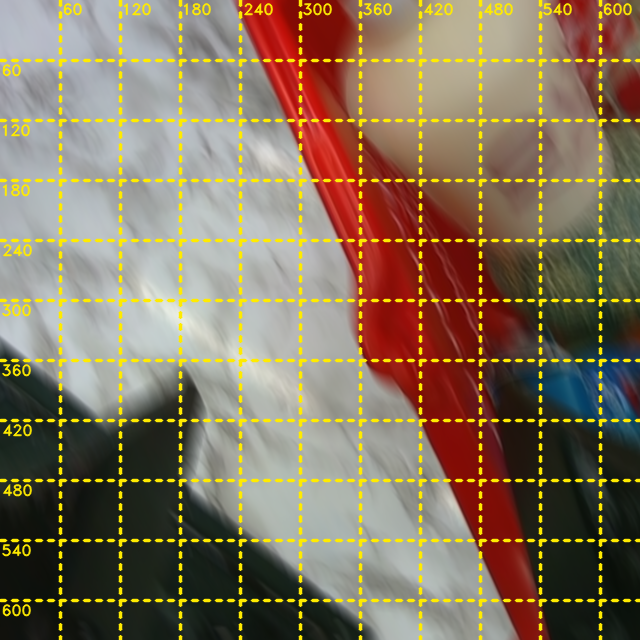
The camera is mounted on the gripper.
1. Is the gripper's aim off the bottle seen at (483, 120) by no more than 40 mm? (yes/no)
no
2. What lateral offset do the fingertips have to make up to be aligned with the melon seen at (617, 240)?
That's 126 mm to the right.
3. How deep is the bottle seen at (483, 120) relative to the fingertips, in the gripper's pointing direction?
I'd say 78 mm.
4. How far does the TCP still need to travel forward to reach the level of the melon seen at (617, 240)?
The melon seen at (617, 240): 107 mm.
